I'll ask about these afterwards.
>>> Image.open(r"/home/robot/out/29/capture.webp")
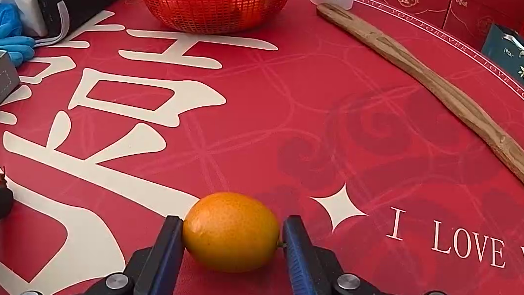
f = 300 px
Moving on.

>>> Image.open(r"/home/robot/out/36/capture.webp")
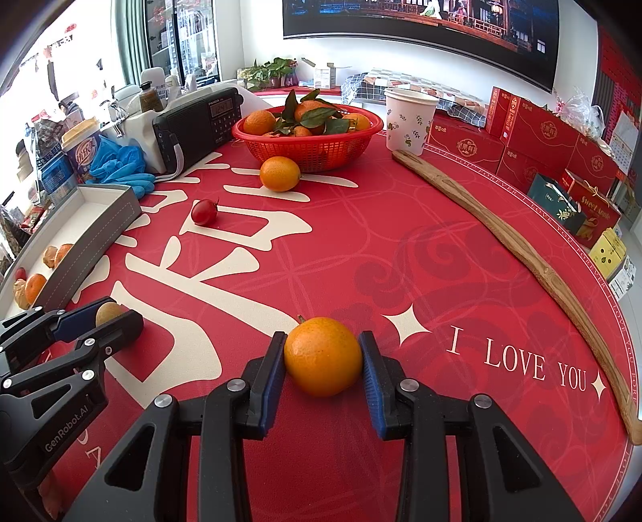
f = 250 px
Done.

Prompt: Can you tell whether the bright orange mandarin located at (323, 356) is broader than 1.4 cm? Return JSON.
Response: {"answer": true}

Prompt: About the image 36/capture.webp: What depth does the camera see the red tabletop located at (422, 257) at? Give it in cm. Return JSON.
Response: {"answer_cm": 16.7}

